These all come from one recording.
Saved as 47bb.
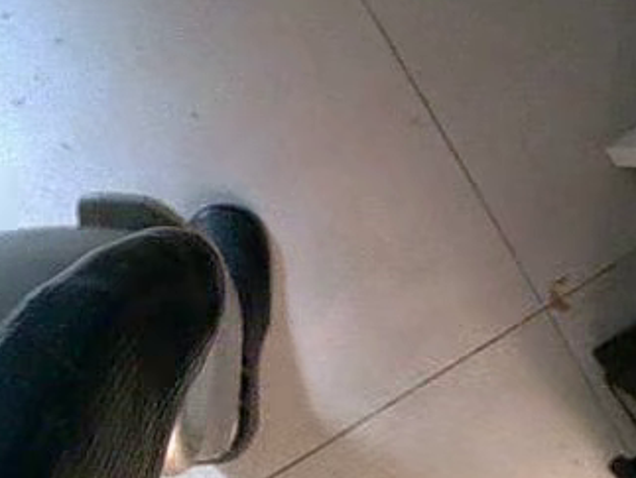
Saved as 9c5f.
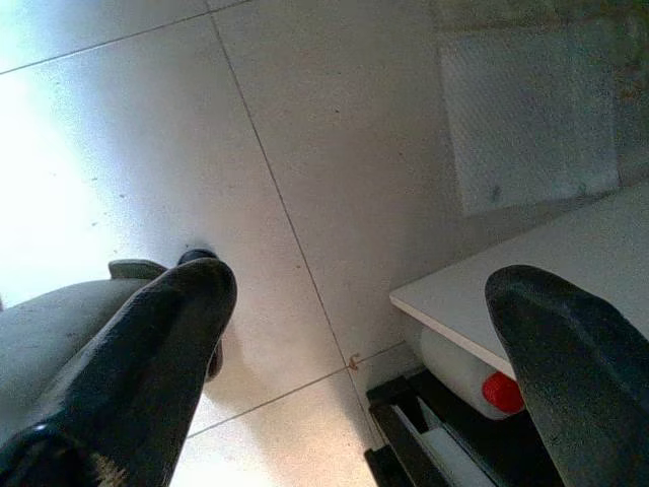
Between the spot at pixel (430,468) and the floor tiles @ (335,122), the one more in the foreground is the spot at pixel (430,468).
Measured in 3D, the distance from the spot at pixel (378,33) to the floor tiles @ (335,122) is 143 millimeters.
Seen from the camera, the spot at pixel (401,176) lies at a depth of 635 millimeters.
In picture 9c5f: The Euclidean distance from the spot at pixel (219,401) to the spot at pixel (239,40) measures 532 millimeters.
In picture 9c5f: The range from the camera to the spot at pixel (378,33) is 597 millimeters.
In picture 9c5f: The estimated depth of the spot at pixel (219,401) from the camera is 629 millimeters.
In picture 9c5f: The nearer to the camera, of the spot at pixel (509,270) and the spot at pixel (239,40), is the spot at pixel (509,270).
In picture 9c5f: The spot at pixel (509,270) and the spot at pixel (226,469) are 679 millimeters apart.
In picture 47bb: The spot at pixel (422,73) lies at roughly 601 millimeters from the camera.
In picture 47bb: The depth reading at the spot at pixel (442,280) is 629 millimeters.
